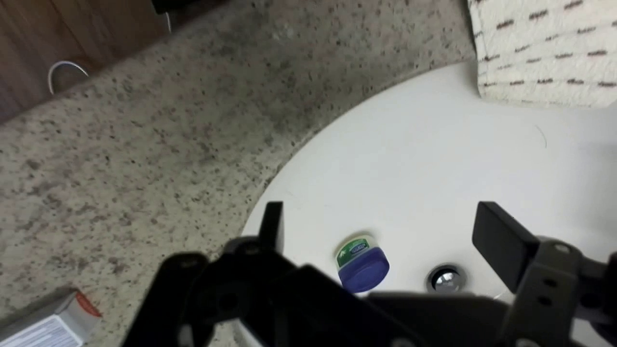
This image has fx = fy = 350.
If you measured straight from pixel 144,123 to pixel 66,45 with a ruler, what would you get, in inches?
About 45.6 inches.
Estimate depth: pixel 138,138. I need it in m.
Approximately 0.261 meters.
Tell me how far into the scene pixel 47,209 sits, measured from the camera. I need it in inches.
Roughly 10.9 inches from the viewpoint.
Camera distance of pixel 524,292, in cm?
It's 8.8 centimeters away.
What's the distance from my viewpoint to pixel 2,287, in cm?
Around 29.9 centimeters.
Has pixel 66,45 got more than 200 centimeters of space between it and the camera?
No.
